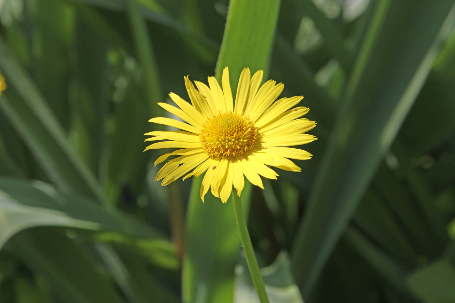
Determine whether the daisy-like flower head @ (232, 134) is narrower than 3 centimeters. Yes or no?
No
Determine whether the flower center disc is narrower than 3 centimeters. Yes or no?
Yes
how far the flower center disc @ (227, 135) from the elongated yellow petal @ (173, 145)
Close to 2.0 centimeters.
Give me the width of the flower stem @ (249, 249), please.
Maybe 0.3 centimeters.
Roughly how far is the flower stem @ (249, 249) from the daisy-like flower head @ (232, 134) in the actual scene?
I get 3.5 centimeters.
